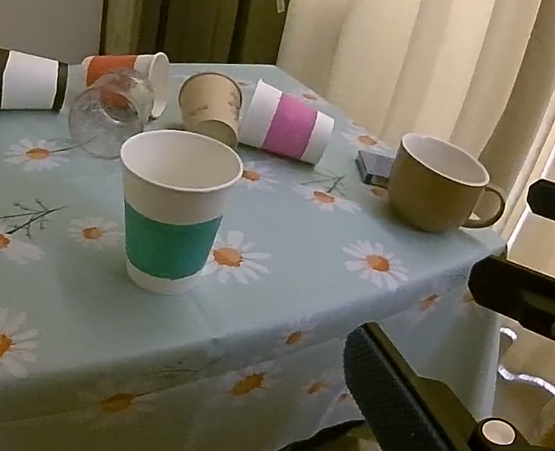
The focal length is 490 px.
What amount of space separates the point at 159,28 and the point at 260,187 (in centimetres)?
107.8

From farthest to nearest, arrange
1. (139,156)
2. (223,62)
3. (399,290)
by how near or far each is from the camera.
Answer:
1. (223,62)
2. (399,290)
3. (139,156)

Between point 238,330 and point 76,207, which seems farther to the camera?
point 76,207

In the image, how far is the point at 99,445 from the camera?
1.015 feet

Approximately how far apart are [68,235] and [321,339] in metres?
0.208

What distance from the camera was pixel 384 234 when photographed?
46.0cm

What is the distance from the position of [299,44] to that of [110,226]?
1.192 m

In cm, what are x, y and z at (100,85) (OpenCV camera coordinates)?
(-16.6, -13.4, 43.1)

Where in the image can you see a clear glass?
(113, 112)

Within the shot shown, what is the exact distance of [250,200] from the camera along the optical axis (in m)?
0.447

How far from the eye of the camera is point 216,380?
0.328 metres

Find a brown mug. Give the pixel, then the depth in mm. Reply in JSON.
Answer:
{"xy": [437, 183], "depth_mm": 440}

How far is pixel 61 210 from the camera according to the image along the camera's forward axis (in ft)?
1.180

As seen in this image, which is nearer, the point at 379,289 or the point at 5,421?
the point at 5,421

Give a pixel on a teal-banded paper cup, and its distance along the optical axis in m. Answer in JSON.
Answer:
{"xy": [178, 212], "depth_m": 0.275}

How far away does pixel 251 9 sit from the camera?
51.47 inches

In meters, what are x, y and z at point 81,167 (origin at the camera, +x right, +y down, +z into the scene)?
(-0.177, -0.053, 0.417)

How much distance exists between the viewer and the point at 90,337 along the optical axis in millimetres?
272

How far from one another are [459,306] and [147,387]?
34.2 centimetres

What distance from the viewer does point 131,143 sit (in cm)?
29.3
